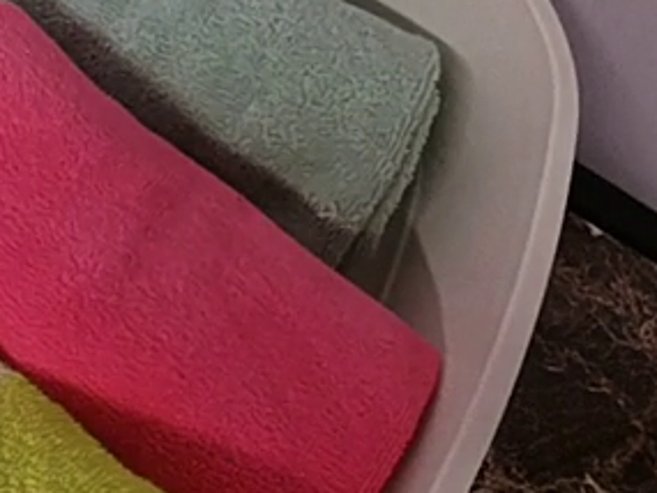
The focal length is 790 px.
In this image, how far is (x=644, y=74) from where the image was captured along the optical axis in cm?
27.1

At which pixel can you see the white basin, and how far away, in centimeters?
[519, 84], 21.9 centimeters

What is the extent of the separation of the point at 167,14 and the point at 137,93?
0.076ft

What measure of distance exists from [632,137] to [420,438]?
182 mm

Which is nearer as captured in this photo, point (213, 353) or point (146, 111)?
point (213, 353)

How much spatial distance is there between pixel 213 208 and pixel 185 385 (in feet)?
0.147

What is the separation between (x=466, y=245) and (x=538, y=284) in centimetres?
2.9

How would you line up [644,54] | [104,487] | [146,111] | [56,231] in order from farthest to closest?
1. [644,54]
2. [146,111]
3. [56,231]
4. [104,487]

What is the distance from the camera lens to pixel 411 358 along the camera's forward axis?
0.187m

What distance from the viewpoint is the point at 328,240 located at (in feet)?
0.719

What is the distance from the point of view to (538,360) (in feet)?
0.910

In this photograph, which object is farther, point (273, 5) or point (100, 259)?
point (273, 5)

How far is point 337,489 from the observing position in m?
0.166

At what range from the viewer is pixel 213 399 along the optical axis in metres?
0.163

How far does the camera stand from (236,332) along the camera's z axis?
170mm

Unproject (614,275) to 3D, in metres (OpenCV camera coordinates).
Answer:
(0.114, 0.013, 0.302)

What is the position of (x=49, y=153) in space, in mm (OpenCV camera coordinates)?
(-61, -20, 165)

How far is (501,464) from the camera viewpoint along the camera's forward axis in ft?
0.855
